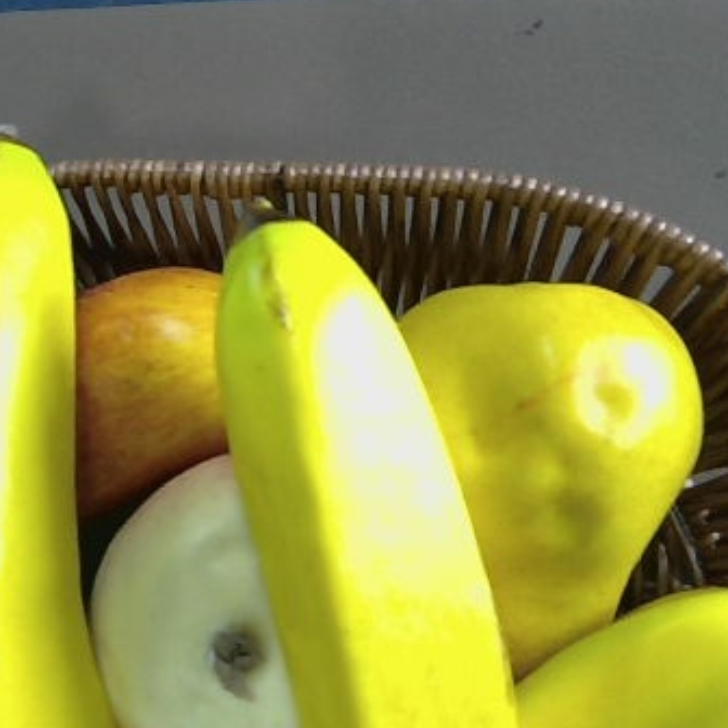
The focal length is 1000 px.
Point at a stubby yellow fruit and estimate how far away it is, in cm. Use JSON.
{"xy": [564, 391], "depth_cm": 19.1}
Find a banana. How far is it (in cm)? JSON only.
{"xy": [380, 599], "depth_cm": 17.0}
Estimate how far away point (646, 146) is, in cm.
27.3
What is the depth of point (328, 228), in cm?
25.5
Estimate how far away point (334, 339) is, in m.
0.177
